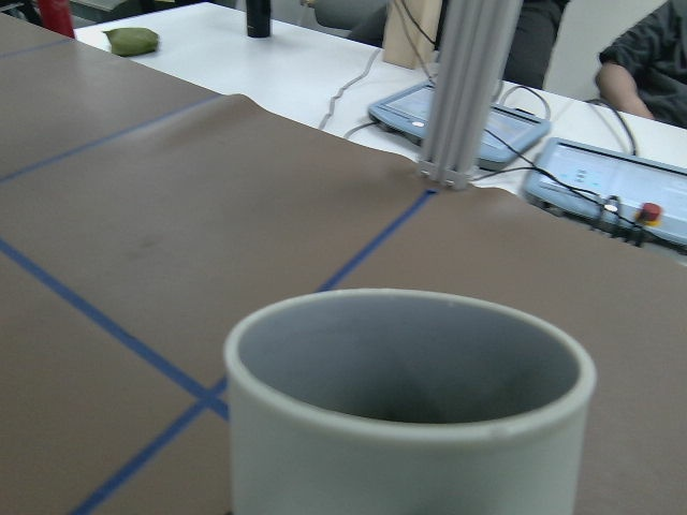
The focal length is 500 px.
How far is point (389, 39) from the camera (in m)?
1.219
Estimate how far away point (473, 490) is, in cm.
9.4
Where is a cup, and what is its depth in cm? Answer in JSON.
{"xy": [380, 401], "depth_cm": 15.4}
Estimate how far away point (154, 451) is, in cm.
32.5
